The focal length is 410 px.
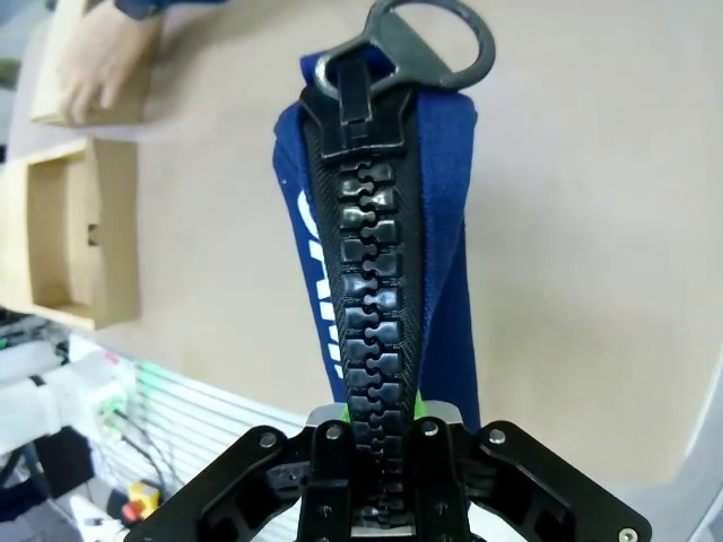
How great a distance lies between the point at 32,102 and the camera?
1.863ft

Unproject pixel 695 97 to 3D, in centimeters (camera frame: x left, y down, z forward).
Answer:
(-32.7, -17.8, 27.7)

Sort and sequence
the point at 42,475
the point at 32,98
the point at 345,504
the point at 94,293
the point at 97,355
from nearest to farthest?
the point at 345,504 < the point at 94,293 < the point at 32,98 < the point at 97,355 < the point at 42,475

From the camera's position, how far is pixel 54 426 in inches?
23.28

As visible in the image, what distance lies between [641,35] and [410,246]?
402mm

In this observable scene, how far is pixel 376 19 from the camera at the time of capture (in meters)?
0.102

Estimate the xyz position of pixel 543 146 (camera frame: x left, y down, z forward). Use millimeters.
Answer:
(-166, -121, 336)

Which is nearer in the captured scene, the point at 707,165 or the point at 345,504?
the point at 345,504

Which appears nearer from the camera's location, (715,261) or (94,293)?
(715,261)

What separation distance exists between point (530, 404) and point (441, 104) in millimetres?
349

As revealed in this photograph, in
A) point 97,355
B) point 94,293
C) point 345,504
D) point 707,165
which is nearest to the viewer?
point 345,504

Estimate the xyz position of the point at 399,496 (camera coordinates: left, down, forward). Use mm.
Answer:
(-10, 57, 97)

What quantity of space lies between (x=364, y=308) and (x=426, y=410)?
0.142 feet

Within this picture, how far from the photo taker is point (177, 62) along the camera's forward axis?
17.53 inches

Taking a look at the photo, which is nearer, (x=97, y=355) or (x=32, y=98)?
(x=32, y=98)

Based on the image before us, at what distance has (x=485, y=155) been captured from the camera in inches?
13.95

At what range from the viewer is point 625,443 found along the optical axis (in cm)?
34.0

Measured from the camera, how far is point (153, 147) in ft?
1.544

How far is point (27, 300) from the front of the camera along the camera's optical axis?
0.484 m

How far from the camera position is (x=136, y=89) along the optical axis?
447 millimetres

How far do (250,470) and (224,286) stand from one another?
1.288ft

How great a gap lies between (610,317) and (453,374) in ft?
0.917

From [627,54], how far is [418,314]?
388mm
